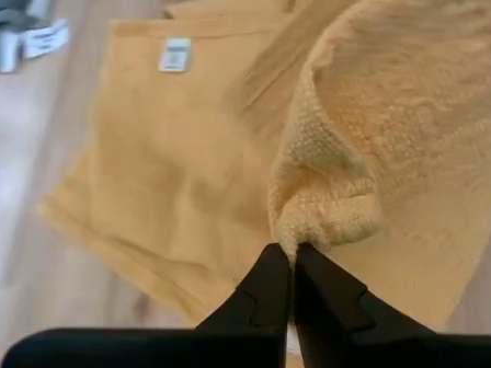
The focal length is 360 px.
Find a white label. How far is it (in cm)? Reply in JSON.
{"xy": [175, 53], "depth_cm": 31.3}
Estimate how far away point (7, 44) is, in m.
0.392
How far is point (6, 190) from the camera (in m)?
0.324
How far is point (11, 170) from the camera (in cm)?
33.2
